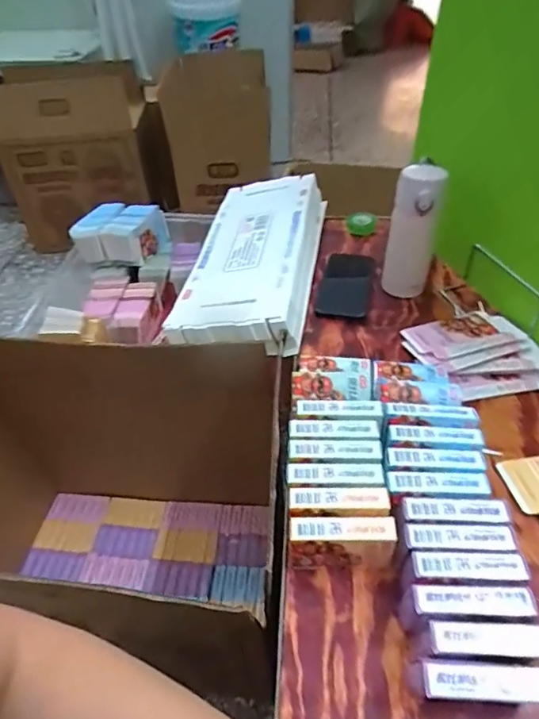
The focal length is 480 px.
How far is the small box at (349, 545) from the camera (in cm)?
43.8
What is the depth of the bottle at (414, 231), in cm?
70.3
